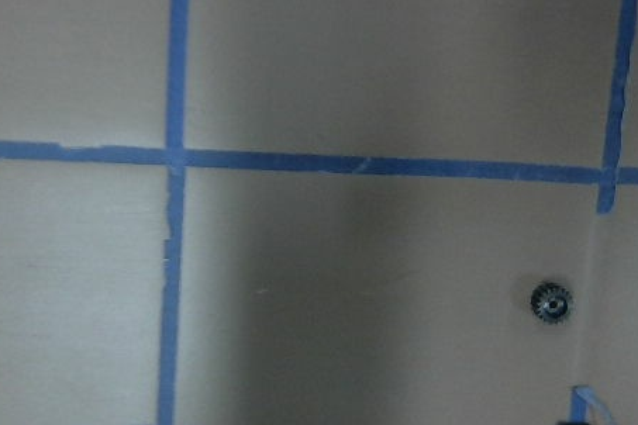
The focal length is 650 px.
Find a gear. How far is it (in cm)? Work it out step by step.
Location: (551, 300)
Edges: (533, 294), (570, 312)
Span in the image = √((570 − 533)² + (312 − 294)²) = 41 px
Physical span ≈ 2.2 cm
Depth = focal length × physical span ÷ span in the image = 650 × 2.2 ÷ 41 = 34.9 cm
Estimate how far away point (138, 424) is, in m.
0.339
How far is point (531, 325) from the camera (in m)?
0.337
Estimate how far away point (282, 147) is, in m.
0.321
